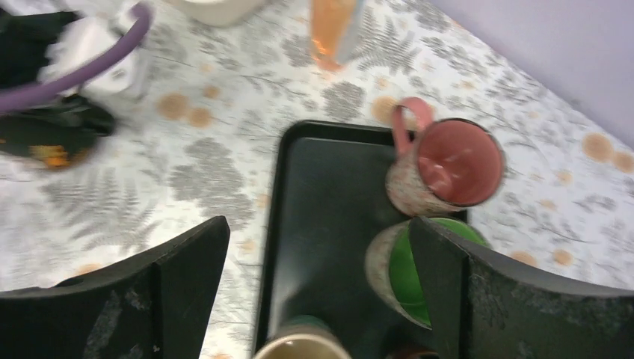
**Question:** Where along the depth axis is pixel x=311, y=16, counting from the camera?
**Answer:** Somewhere near 364 mm.

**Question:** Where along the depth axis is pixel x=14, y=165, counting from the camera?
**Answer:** Somewhere near 408 mm.

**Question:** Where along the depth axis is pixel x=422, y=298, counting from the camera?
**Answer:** Somewhere near 376 mm.

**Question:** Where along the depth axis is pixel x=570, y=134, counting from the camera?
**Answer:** Somewhere near 439 mm.

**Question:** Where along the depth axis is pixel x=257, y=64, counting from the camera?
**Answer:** Somewhere near 447 mm.

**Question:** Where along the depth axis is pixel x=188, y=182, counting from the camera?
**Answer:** Somewhere near 410 mm.

